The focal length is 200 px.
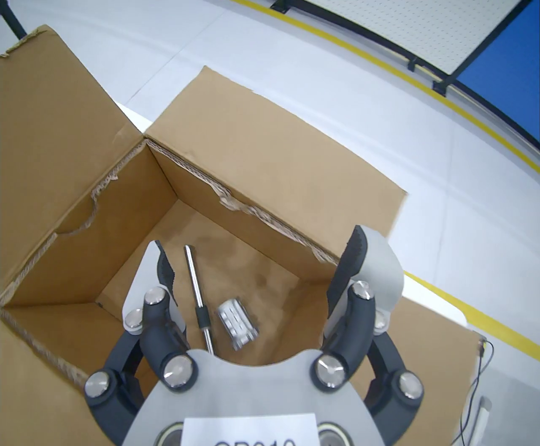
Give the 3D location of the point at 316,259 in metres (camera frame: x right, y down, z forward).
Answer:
(0.066, 0.039, 0.242)

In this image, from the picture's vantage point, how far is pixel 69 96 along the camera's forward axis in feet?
0.565

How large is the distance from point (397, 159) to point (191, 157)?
146.9cm

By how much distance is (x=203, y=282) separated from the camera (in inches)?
13.39

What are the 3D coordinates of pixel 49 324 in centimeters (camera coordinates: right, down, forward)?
(-21.9, 9.8, 20.4)

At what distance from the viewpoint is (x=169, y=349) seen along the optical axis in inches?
2.61

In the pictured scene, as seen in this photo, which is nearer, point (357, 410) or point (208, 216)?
point (357, 410)

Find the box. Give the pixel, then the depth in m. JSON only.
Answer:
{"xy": [261, 139], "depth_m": 0.237}

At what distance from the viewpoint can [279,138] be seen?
0.239 metres

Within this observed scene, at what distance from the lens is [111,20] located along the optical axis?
1257 millimetres

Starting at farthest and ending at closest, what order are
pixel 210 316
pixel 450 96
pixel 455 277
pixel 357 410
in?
pixel 450 96 → pixel 455 277 → pixel 210 316 → pixel 357 410

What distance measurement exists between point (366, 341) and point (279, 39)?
78.07 inches

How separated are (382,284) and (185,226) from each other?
33.4 cm

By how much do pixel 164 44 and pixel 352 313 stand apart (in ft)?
6.090

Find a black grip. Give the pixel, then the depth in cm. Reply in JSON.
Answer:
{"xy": [203, 317], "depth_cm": 31.0}

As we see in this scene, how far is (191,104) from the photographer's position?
24.0 centimetres

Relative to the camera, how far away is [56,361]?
0.557 feet

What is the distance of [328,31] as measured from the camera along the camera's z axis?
1.523m

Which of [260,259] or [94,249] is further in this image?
[260,259]
